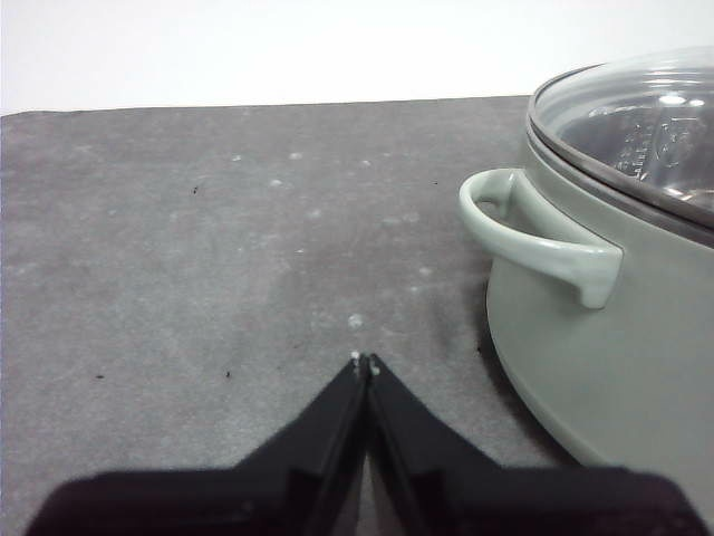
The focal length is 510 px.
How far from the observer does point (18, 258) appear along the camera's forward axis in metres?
0.394

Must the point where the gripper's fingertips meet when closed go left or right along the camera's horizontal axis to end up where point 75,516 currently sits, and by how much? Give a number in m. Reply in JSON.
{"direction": "left", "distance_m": 0.030}

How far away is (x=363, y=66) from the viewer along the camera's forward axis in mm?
696

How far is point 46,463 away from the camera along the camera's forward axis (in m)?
0.244

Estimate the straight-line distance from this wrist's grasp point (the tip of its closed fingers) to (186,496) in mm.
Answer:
81

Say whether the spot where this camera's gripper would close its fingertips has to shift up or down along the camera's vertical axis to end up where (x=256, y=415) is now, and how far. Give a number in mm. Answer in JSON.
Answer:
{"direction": "down", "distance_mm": 50}

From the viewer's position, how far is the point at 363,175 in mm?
512

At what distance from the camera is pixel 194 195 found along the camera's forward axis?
1.571ft

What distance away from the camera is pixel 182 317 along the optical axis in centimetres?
33.2

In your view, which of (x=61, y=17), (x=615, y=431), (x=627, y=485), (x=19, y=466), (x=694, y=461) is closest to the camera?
(x=627, y=485)

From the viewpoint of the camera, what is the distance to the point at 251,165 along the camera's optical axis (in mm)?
538

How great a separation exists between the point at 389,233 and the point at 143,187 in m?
0.256

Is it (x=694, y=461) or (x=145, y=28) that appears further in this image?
(x=145, y=28)

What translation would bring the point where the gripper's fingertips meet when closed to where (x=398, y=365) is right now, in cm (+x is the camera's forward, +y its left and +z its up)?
(16.1, -1.9, -2.9)

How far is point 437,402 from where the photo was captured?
270 millimetres

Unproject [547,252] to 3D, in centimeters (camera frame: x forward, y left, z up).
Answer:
(16.9, -6.0, 0.5)

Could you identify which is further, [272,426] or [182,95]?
[182,95]

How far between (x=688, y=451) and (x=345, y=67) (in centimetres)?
64.1

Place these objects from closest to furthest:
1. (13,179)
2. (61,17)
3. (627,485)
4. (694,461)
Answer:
(627,485) < (694,461) < (13,179) < (61,17)

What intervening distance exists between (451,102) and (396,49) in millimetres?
102

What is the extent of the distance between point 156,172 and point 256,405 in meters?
0.345

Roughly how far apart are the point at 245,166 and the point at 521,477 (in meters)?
0.517

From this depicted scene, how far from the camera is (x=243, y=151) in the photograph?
0.572m

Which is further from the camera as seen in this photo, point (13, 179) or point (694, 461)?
point (13, 179)

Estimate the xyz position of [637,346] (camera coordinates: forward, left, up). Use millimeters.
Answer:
(170, -91, -26)

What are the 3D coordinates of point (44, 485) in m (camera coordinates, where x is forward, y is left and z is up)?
(0.235, 0.149, -0.100)

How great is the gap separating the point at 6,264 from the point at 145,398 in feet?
0.673
